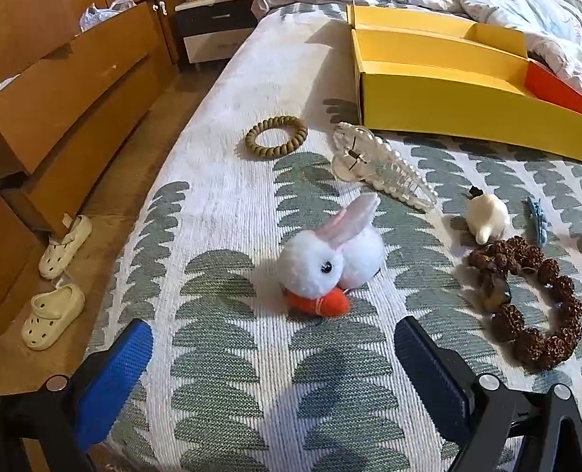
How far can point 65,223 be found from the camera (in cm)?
69.8

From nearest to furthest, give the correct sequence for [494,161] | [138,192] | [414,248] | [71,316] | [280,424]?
[280,424], [414,248], [494,161], [71,316], [138,192]

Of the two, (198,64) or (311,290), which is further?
(198,64)

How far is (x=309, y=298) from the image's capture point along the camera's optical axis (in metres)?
0.139

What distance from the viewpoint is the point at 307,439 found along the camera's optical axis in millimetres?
112

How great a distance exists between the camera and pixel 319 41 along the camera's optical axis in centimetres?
44.9

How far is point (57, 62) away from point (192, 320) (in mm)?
796

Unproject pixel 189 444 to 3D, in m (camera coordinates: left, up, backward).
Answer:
(0.045, -0.096, -0.109)

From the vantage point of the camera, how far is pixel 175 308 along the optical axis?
0.158 m

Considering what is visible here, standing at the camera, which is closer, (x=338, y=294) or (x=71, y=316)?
(x=338, y=294)

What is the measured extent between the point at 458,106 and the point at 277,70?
25.8cm

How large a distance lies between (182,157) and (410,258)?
0.792ft

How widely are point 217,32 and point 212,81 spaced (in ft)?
0.922

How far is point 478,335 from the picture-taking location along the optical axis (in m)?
0.135

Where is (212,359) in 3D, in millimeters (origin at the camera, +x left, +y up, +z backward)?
(37, -60, -135)

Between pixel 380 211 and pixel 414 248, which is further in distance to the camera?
pixel 380 211

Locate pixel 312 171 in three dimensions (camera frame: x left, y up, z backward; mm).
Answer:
(-17, 50, -233)

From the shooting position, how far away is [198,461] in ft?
0.343

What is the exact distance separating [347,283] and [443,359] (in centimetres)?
7.0

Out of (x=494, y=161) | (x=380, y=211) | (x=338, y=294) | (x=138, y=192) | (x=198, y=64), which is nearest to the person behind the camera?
(x=338, y=294)

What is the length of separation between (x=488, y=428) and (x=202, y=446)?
11.6cm

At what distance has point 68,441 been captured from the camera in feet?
0.134

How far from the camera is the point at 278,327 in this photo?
0.147 meters
